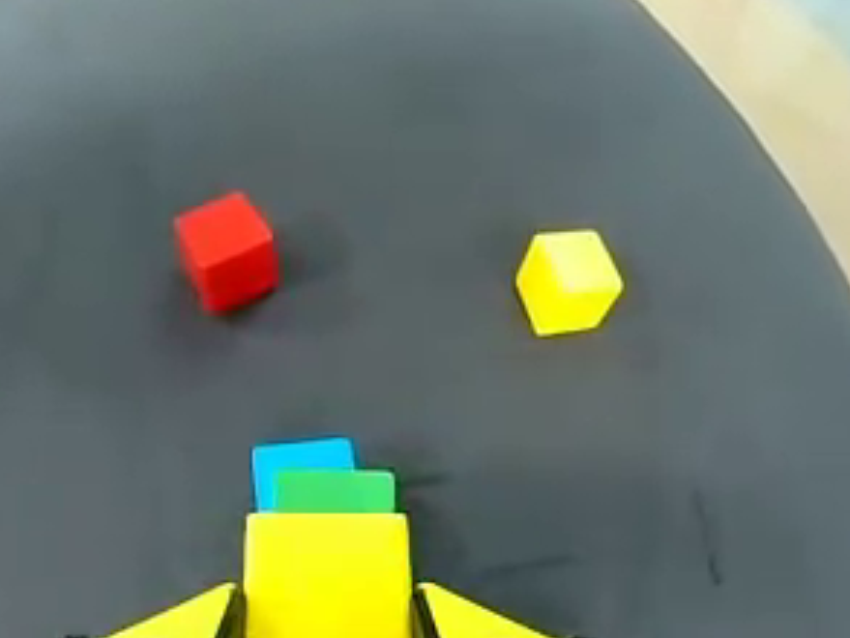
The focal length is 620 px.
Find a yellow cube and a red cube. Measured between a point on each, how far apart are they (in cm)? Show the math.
Yellow cube: at (567, 276), depth ≈ 22.4 cm
Red cube: at (230, 259), depth ≈ 22.2 cm
Difference across the image ≈ 12.8 cm
Depth difference = 22.4 − 22.2 = 0.2 cm
Distance = √(difference across the image² + depth difference²) = √(12.8² + 0.2²) = 12.8 cm
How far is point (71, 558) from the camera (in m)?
0.189
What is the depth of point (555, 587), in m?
0.194
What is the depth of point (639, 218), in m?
0.285
